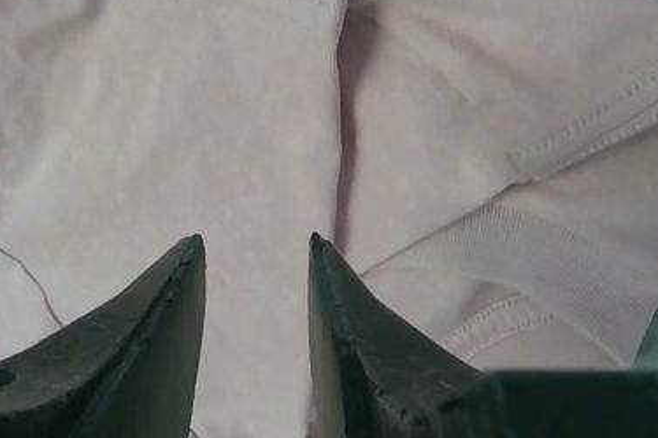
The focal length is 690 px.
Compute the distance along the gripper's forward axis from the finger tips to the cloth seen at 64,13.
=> ~12.1 centimetres.
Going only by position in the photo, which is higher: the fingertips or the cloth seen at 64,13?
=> The cloth seen at 64,13.
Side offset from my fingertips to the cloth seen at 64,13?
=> 7.4 centimetres left.
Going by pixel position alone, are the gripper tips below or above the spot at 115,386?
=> Above.
